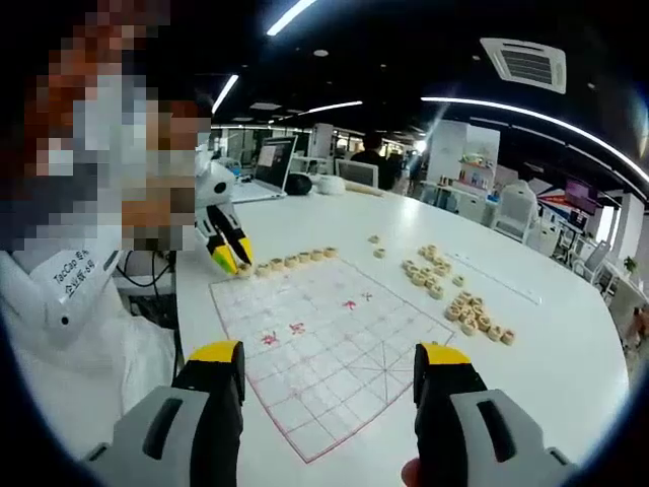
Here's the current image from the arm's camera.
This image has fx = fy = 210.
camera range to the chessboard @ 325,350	21.9 centimetres
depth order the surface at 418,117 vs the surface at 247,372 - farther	the surface at 418,117
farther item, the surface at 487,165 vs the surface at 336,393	the surface at 487,165
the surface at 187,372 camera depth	6.5 centimetres
